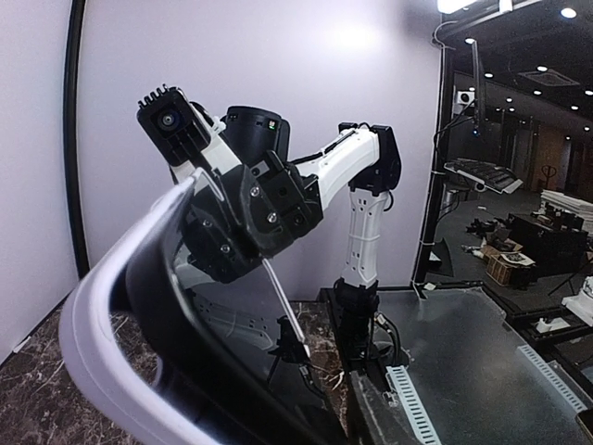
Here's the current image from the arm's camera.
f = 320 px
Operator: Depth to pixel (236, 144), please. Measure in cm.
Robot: 29.1 centimeters
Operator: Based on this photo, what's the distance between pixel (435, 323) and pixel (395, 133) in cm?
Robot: 50.1 centimeters
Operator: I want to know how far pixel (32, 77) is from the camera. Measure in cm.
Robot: 53.0 centimeters
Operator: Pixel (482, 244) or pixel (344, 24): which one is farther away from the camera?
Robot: pixel (482, 244)
